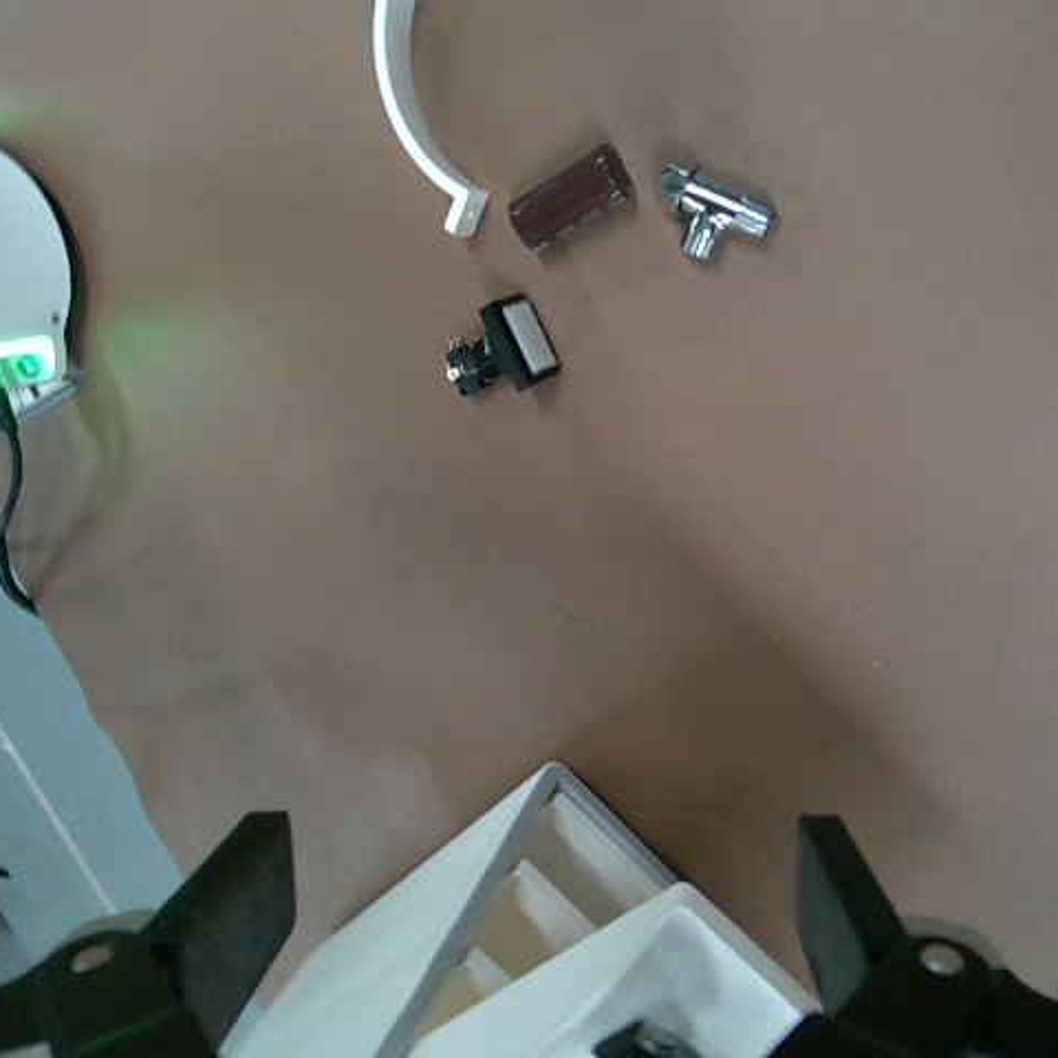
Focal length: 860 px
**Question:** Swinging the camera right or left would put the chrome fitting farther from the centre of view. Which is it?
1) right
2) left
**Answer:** 2

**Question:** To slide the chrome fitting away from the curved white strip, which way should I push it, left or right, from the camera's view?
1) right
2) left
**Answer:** 1

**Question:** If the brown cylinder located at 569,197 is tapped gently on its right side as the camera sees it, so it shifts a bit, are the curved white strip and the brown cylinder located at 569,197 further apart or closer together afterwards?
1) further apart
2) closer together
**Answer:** 2

